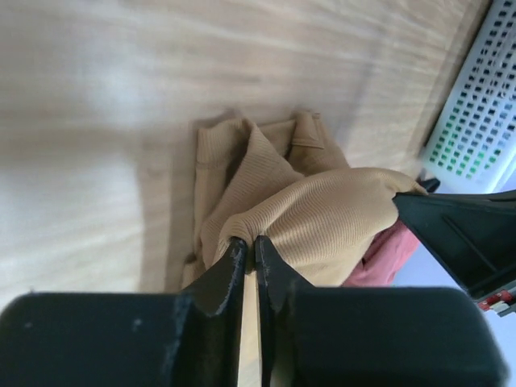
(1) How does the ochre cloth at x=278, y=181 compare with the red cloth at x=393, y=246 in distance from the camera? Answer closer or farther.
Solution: closer
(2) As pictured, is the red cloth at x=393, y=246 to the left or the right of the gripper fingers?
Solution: right
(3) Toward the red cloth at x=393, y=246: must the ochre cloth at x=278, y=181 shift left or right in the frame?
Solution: right
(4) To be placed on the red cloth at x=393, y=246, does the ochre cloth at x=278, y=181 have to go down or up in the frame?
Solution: down
